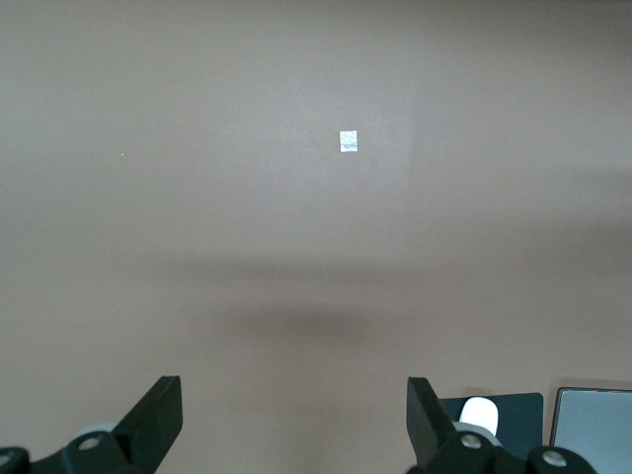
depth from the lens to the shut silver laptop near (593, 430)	61 cm
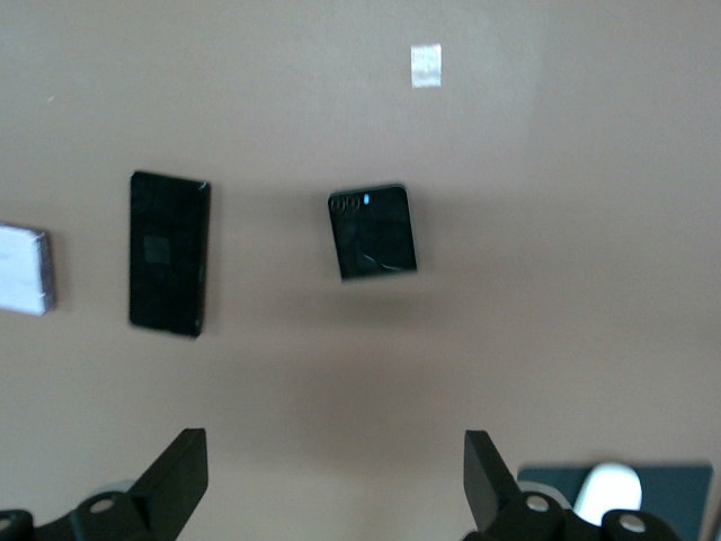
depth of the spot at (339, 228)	40 cm
